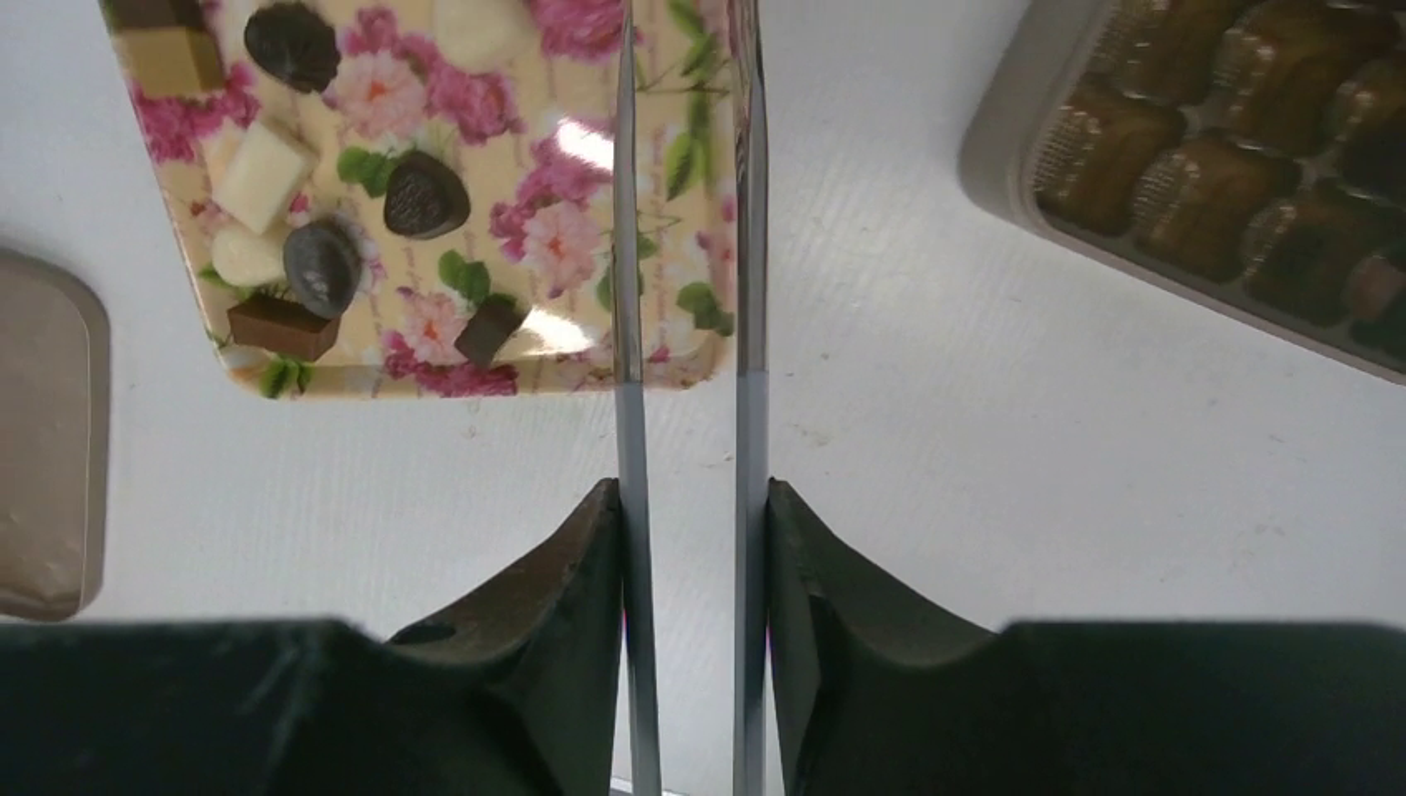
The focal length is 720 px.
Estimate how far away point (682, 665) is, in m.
0.371
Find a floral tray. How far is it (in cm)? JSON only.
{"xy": [509, 123], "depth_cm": 26.4}
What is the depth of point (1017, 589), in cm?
34.8
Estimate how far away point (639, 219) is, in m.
0.278
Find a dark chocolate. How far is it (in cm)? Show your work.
Location: (319, 252)
Opposite edges: (305, 227), (344, 311)
Size in pixels = √((344 - 305)² + (311 - 227)²) = 93 px
True size ≈ 3.4 cm
Distance = focal length · true size / size in pixels = 720 · 3.4 / 93 = 26.3 cm
